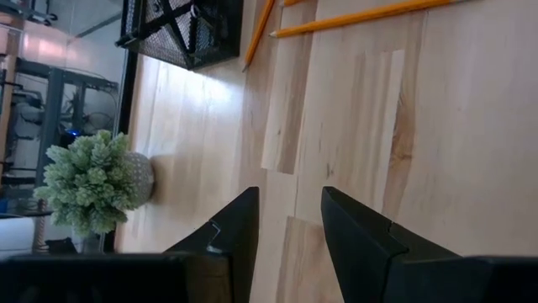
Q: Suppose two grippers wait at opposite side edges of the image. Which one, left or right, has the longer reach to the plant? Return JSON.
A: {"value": "right"}
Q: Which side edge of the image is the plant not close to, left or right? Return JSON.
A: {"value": "right"}
